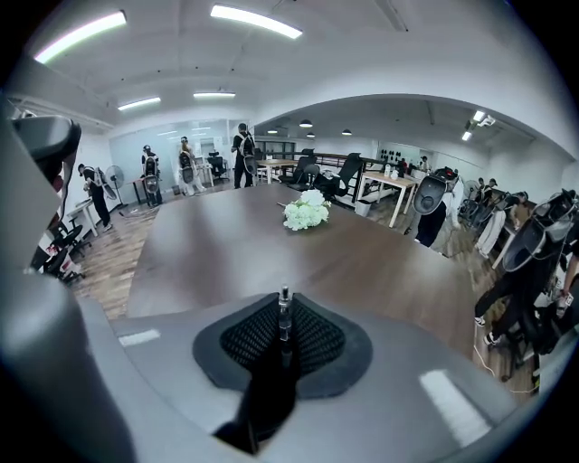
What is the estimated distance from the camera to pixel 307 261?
0.38 m

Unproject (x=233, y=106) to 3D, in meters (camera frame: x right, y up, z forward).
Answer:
(-2.168, 4.970, 4.286)

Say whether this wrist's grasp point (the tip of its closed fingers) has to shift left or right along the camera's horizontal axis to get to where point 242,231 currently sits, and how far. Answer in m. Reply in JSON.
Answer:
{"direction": "left", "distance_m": 0.158}

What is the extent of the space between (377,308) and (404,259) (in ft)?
0.79

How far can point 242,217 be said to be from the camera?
600mm

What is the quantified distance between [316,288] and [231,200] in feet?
2.30

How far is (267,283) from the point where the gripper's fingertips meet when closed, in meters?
0.22

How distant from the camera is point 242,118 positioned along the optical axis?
4728 millimetres

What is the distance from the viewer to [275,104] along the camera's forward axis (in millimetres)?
3722

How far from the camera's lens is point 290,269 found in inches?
13.94

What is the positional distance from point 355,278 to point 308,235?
0.22 metres

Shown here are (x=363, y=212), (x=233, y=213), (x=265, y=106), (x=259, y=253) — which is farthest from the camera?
(x=265, y=106)

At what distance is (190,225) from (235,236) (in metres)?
0.25

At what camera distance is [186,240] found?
0.44 meters

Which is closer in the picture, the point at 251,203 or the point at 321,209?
the point at 321,209

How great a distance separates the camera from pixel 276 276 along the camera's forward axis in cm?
33.1

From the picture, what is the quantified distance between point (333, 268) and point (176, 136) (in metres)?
6.91

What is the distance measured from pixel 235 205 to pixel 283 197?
29.3cm

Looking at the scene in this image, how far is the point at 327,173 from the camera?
256.4cm

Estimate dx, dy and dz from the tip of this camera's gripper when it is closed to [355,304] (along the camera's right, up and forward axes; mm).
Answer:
(158, -115, 153)

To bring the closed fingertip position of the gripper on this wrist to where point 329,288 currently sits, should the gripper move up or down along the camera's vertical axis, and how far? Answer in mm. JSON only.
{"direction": "down", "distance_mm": 91}

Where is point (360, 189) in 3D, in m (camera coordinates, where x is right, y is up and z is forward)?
(1.442, 0.753, 2.447)

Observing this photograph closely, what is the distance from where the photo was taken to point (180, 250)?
0.39m

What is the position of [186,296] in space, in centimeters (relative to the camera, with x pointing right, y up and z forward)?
(-23.4, -16.0, 25.9)

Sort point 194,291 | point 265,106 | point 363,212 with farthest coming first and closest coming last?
point 265,106 → point 363,212 → point 194,291

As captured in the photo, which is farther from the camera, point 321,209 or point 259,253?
point 321,209
